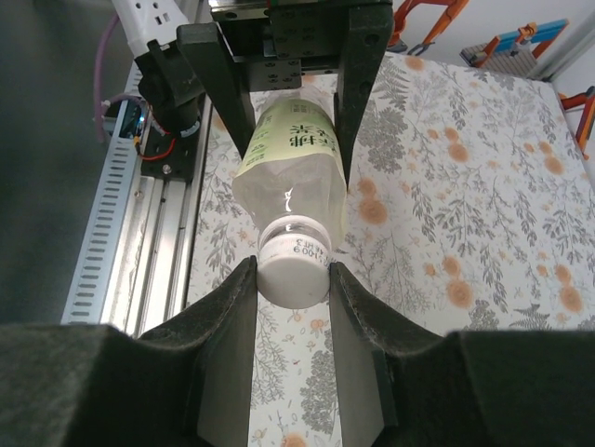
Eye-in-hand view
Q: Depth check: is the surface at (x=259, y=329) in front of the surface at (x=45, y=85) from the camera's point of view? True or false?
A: True.
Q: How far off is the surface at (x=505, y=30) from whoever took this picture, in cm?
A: 75.8 centimetres.
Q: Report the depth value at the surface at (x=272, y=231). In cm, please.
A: 15.1 centimetres.
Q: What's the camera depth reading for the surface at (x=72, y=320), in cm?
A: 41.2 centimetres.
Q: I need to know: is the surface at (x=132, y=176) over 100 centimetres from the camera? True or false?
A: False.
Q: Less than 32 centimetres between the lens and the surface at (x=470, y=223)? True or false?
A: False.
